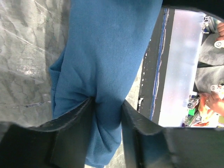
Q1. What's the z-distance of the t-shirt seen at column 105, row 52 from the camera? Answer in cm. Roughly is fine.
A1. Depth: 12 cm.

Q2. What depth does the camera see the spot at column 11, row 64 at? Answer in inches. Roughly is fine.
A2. I'd say 4 in.

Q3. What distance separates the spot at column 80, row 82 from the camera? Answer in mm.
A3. The spot at column 80, row 82 sits about 131 mm away.

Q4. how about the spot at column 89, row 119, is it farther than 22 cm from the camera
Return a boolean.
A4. False

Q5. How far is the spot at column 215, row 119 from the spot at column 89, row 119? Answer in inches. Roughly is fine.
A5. My estimate is 43 in.

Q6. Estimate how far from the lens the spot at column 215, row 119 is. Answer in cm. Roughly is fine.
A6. Roughly 91 cm.

